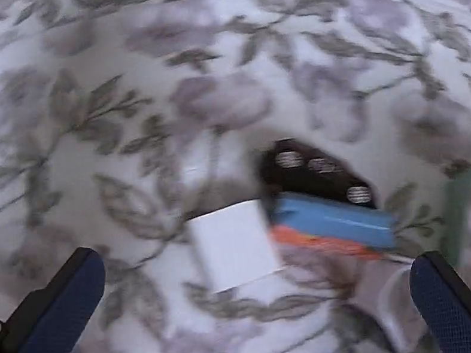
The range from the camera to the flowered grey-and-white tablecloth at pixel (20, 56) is 25 cm.
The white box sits 19 cm from the camera.
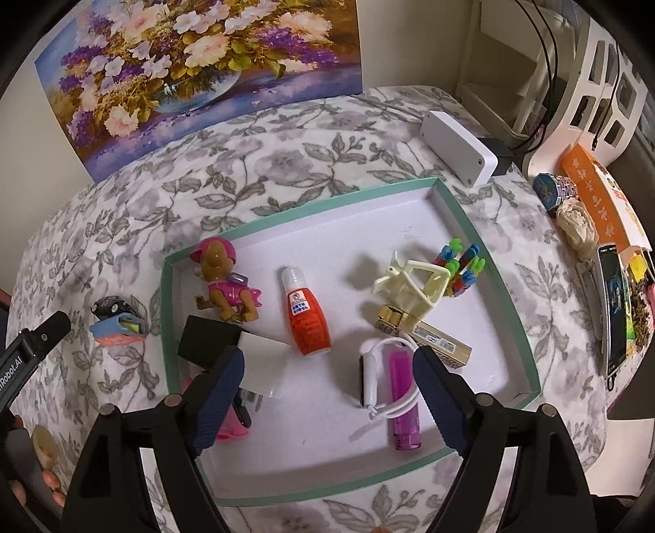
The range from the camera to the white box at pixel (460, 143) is 24 cm.
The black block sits 18 cm from the camera.
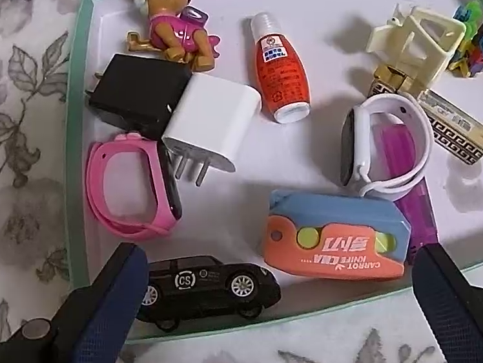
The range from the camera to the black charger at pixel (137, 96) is 21 cm.
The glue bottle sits 23 cm from the camera.
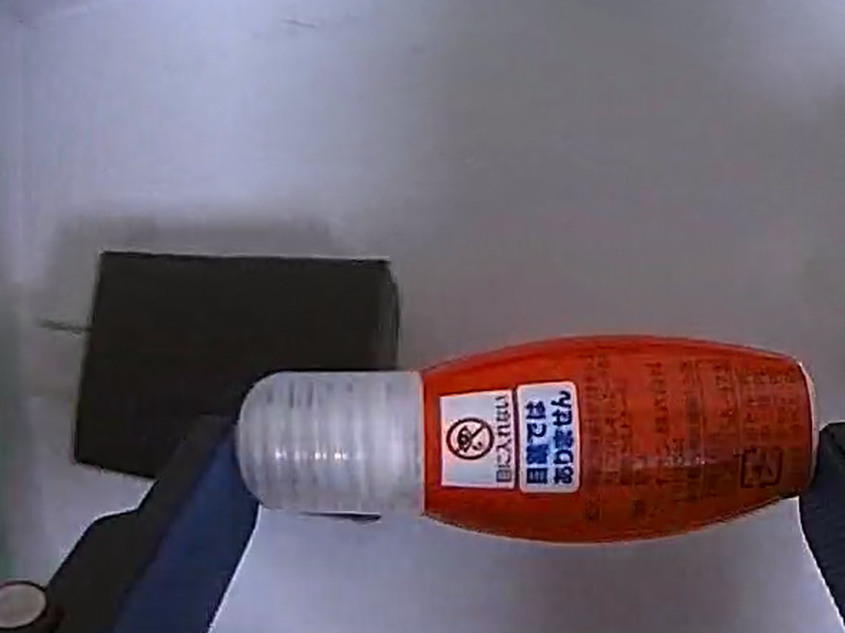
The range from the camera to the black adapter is 13 cm.
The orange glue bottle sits 11 cm from the camera.
